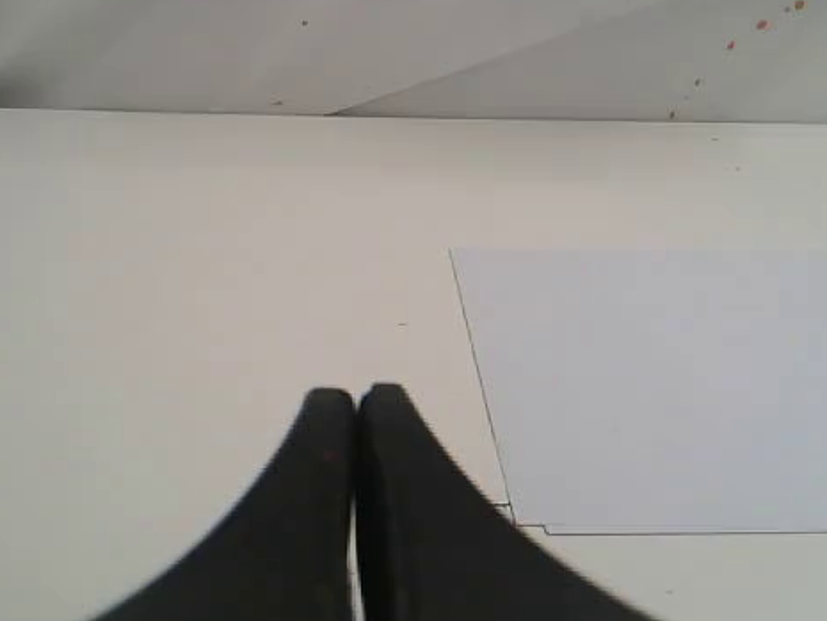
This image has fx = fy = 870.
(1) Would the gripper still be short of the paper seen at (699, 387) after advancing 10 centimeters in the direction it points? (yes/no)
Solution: Yes
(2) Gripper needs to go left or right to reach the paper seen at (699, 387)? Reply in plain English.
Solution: The lateral correction needed for the paper seen at (699, 387) is to the right.
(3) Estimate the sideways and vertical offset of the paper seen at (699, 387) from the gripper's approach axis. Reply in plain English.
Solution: Aligning the claw with the paper seen at (699, 387) in the gripper's frame takes 17.3 centimeters right and 14.5 centimeters down.
